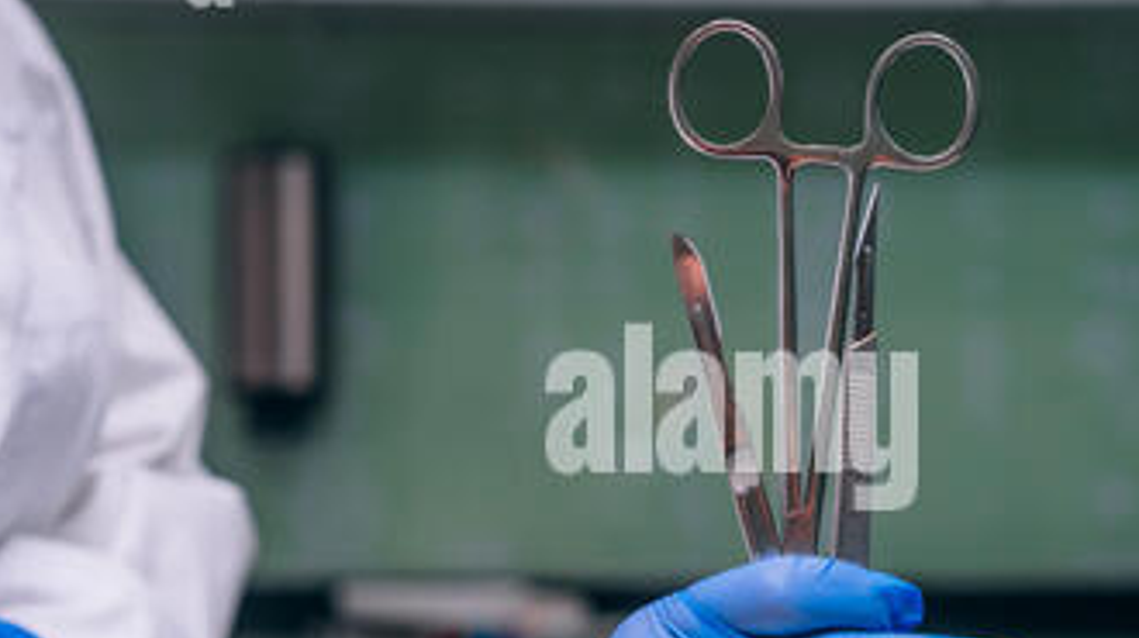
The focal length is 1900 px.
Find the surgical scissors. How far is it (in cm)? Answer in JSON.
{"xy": [847, 232], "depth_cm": 49.6}
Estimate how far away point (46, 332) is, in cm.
61.0
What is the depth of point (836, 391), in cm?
49.5
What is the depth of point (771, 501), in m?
0.524
